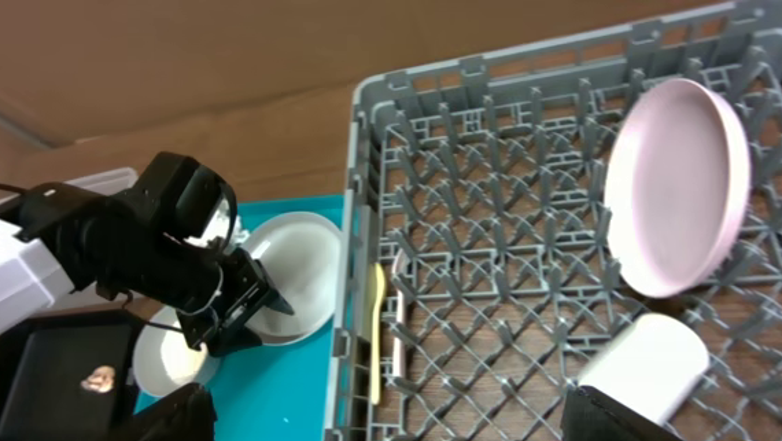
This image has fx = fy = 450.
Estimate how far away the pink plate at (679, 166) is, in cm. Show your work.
True size ~ 17.3 cm
Edges: (661, 296), (692, 81)
Size in the image = sqrt((692 - 661)**2 + (296 - 81)**2) = 217 px
Depth = focal length * true size / size in the image = 450 * 17.3 / 217 = 35.9 cm
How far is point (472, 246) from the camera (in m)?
0.535
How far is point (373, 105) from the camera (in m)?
0.588
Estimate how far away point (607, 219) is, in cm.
46.0
